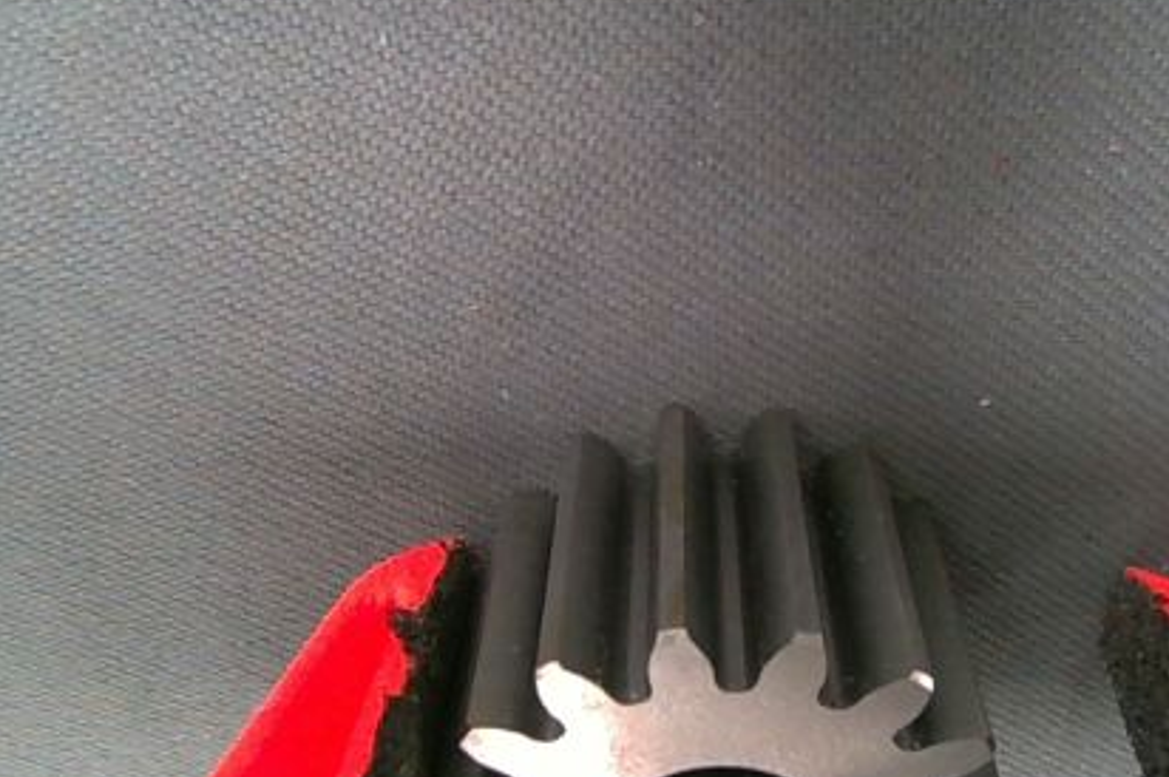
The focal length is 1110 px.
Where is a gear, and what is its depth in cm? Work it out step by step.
Pixel: (733, 747)
Edges: (474, 760), (958, 628)
Size in the image = √((958 - 474)² + (760 - 628)²) = 502 px
Real size ≈ 3.7 cm
Distance = focal length × real size / size in the image = 1110 × 3.7 / 502 = 8.2 cm
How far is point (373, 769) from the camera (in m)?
0.070
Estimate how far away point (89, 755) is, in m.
0.114
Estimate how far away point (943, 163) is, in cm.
8.0
